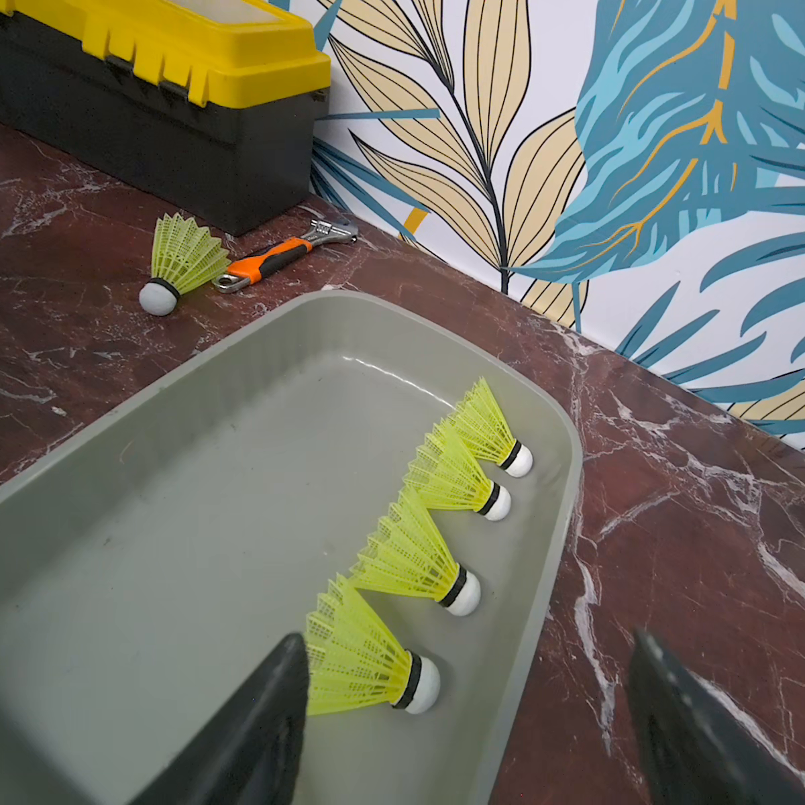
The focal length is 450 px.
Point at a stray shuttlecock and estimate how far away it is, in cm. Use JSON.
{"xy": [408, 563], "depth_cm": 26.6}
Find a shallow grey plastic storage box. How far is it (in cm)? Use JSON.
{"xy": [50, 641], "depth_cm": 23.0}
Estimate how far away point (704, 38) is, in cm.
41.7
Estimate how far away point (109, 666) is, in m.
0.230
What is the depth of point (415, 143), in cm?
56.2
